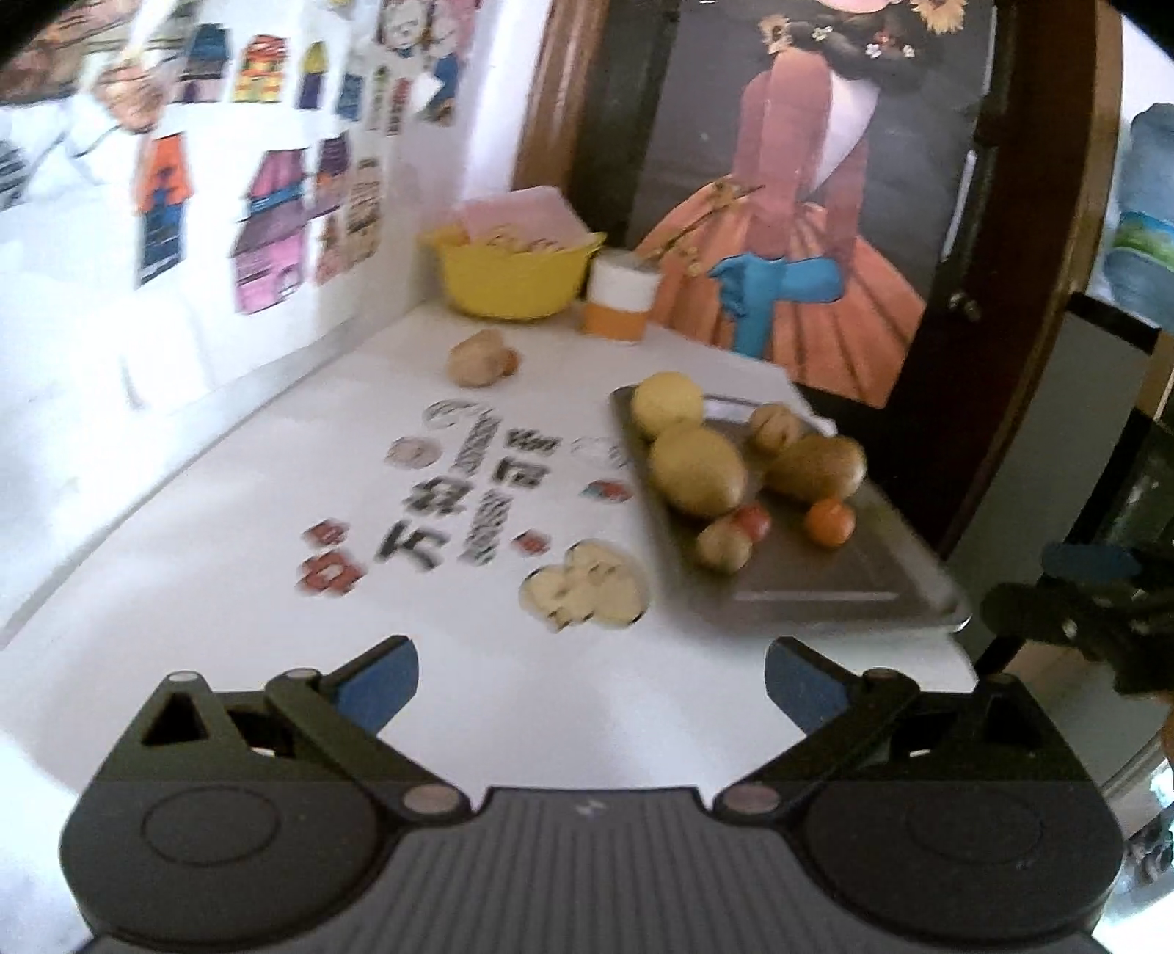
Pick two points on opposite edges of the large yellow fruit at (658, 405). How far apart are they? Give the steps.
Actual size: about 5.7 cm
Edge pixels: (632, 414), (702, 391)
Size in the image = sqrt((702 - 632)^2 + (414 - 391)^2) = 74 px
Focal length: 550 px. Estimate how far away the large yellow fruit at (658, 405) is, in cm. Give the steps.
Distance from the camera = focal length * actual size / size in the image = 550 * 5.7 / 74 = 42.4 cm
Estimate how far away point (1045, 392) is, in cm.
65.7
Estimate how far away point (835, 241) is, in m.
0.831
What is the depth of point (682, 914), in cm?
4.0
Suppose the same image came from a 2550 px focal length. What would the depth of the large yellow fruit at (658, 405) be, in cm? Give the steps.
Distance from the camera = focal length * actual size / size in the image = 2550 * 5.7 / 74 = 196.4 cm
